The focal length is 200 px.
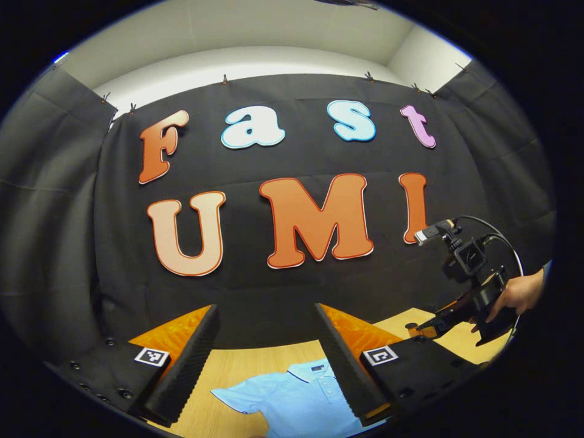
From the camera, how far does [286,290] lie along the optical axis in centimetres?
60.6

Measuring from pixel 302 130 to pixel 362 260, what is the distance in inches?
23.11

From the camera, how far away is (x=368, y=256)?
643mm

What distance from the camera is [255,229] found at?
0.617 metres

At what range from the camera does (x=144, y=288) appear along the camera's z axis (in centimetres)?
54.6

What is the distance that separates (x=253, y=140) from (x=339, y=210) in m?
0.424

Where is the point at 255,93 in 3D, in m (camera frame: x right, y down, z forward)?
(-0.141, -0.648, 0.703)

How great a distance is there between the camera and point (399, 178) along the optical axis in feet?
2.266

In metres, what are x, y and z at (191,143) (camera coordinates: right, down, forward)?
(-0.386, -0.349, 0.646)

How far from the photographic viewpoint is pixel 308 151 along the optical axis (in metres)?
0.672

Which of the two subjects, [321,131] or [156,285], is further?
[321,131]

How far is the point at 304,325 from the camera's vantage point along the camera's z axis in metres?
0.607

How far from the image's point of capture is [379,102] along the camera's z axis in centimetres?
74.7

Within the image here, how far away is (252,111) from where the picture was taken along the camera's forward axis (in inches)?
26.83

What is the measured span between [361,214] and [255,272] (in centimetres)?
42.3

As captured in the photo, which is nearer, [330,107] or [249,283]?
[249,283]

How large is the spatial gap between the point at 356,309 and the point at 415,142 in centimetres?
86.9

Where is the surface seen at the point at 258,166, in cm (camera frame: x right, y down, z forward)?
(-11.1, -20.6, 64.8)

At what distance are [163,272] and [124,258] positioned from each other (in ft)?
0.659

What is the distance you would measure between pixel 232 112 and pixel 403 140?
764 mm

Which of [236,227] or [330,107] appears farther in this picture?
[330,107]
